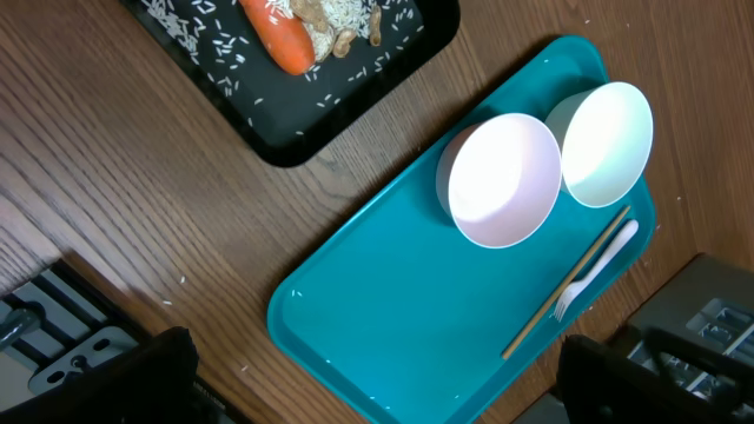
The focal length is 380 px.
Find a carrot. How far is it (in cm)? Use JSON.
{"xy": [284, 37], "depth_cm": 25.7}
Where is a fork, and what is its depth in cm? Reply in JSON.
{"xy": [627, 233], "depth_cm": 47.0}
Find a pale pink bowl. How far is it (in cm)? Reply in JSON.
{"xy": [498, 170], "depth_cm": 36.8}
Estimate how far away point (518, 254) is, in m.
0.43
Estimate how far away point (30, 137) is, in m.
0.24
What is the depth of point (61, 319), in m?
0.26
